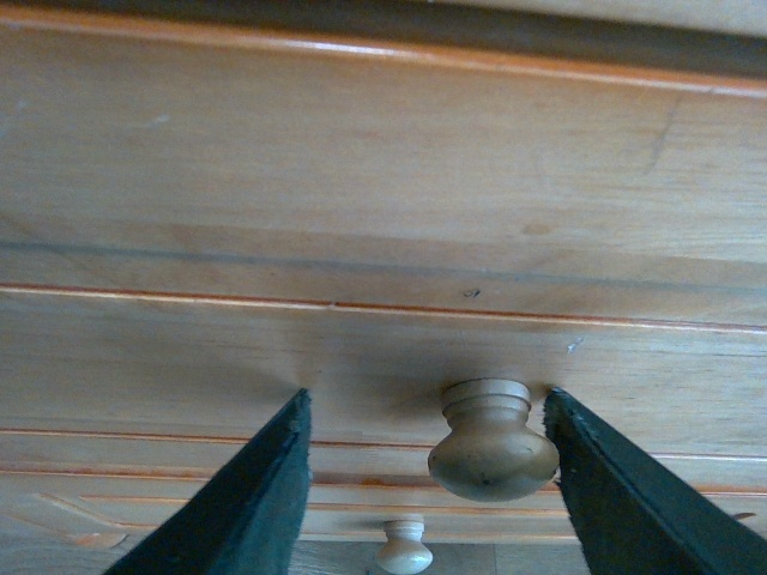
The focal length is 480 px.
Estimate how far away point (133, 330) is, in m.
0.077
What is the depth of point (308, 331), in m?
0.078
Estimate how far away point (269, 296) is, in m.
0.070
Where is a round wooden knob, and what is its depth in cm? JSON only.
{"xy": [490, 442], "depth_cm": 8.8}
